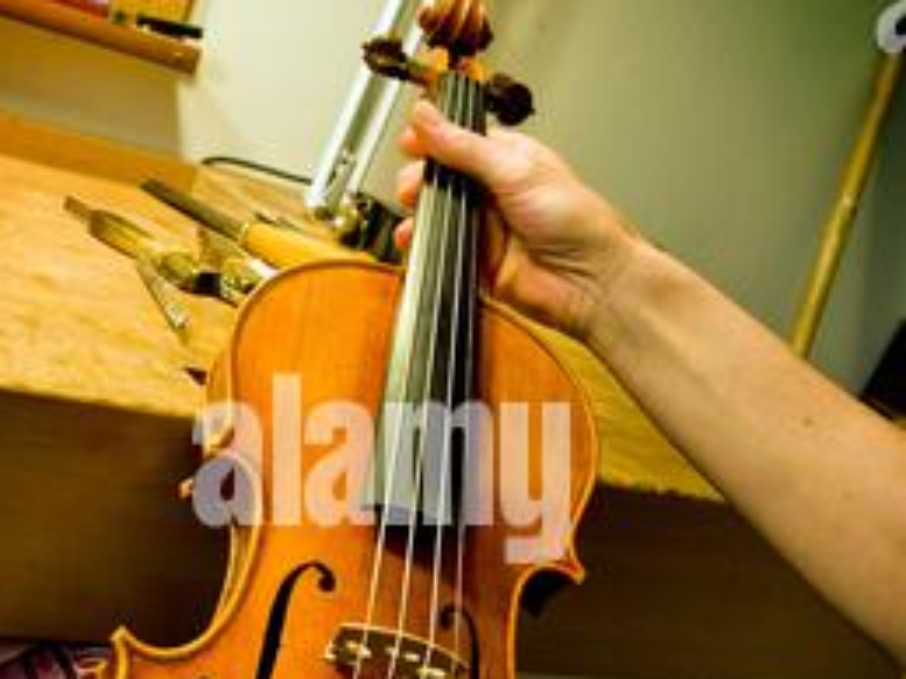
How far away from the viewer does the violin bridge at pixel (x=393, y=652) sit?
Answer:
It's about 59.6 centimetres away.
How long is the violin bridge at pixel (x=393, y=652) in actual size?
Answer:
About 5.0 centimetres.
